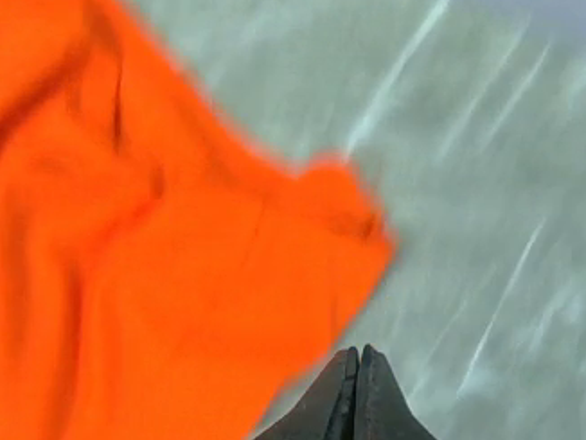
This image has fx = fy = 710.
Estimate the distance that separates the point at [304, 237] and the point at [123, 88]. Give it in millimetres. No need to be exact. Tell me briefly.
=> About 110 mm apart.
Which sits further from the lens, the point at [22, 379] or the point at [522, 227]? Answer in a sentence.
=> The point at [522, 227] is more distant.
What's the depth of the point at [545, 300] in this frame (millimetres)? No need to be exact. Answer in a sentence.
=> The depth is 375 mm.
